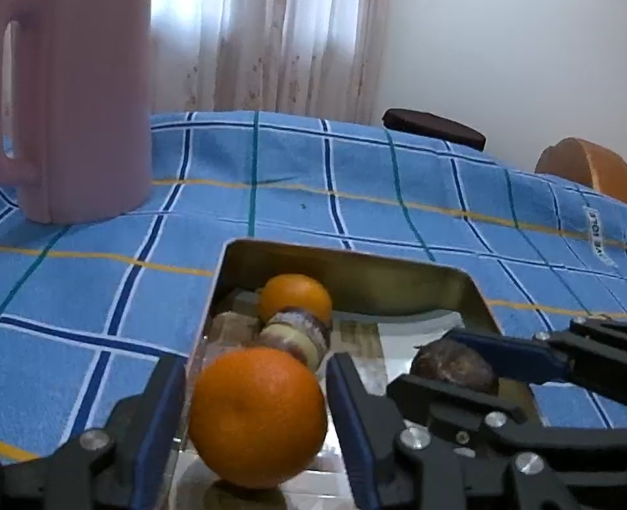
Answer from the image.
Question: Can you tell if the spot at (499, 255) is more than 20 cm away from the camera?
Answer: yes

Question: So how far away from us is the spot at (349, 218) in this picture (centimetres)? Use a full sentence.
Answer: The distance between the lens and the spot at (349, 218) is 37.1 cm.

Question: How much distance separates the camera from the spot at (371, 171) (centimetres)? Use a full sentence.
Answer: Seen from the camera, the spot at (371, 171) lies at a depth of 42.3 cm.

Question: What is the true 3D distance from the spot at (499, 255) to the spot at (124, 194) (centimetres)? Use a full sentence.
Answer: The segment joining the spot at (499, 255) and the spot at (124, 194) has a length of 35.8 cm.

Question: I need the actual distance from the spot at (262, 476) to the spot at (295, 83), not the on-screen one. Give it in centimetres. Use a full sentence.
Answer: The 3D distance between the spot at (262, 476) and the spot at (295, 83) comes to 176.1 cm.

